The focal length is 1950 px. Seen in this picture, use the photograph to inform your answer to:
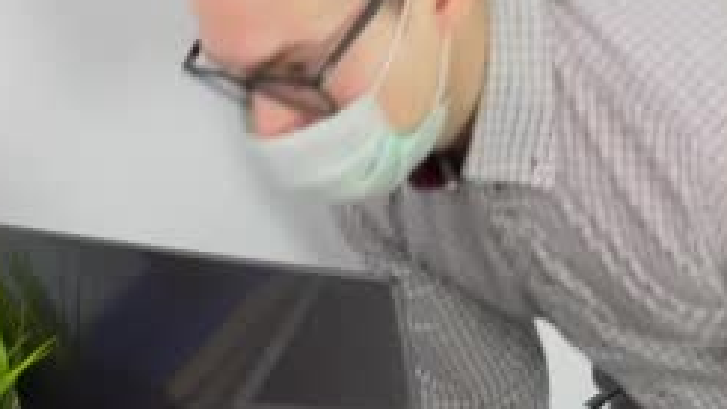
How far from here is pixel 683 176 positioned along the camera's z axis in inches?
47.4

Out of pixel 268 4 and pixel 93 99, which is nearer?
pixel 268 4

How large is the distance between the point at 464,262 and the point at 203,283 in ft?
0.93

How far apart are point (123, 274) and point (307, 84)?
0.19 meters

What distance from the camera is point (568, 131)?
125cm

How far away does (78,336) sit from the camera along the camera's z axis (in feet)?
4.31

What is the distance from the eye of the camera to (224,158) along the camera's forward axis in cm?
164

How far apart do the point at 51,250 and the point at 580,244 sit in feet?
1.17

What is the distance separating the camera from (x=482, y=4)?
4.09ft

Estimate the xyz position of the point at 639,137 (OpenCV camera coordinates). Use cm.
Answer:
(17, -4, 122)

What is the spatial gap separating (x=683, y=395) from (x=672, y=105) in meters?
0.28

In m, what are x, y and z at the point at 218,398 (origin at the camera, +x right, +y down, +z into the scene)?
(-0.09, 0.12, 1.21)

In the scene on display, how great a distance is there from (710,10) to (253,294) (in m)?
0.35

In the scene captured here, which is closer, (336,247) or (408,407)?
(408,407)

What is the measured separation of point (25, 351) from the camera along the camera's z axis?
1.37 metres

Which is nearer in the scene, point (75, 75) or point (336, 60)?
point (336, 60)

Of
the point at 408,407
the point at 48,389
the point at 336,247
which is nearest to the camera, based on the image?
the point at 408,407

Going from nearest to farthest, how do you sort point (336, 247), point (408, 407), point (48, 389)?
point (408, 407) < point (48, 389) < point (336, 247)

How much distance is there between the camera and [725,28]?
1.23m

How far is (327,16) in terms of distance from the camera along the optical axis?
1158mm

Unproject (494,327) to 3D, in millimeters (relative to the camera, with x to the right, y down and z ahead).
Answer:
(101, 96, 1512)

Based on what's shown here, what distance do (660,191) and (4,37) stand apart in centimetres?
54

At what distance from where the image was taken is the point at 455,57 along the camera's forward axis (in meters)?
1.24
